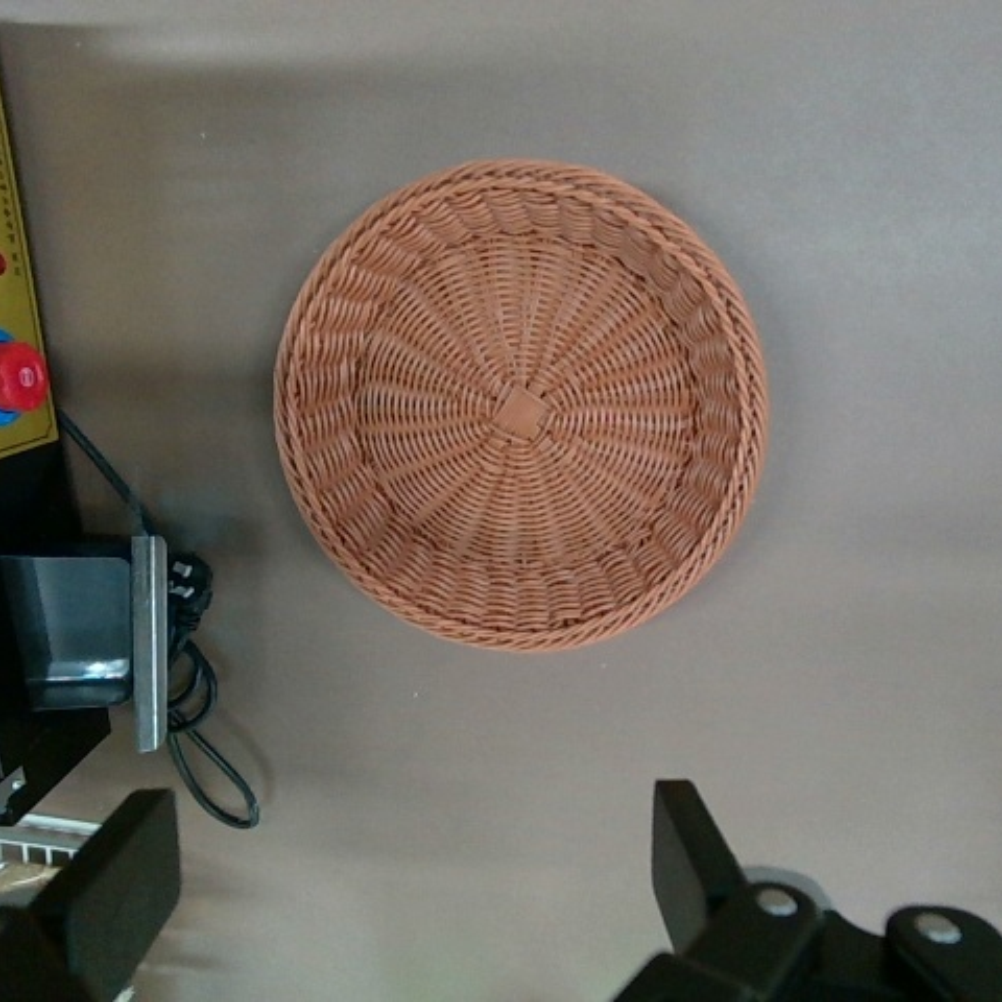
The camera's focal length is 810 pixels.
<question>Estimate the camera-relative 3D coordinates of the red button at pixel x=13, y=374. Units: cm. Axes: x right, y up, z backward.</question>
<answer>(-30.6, 8.0, -47.1)</answer>
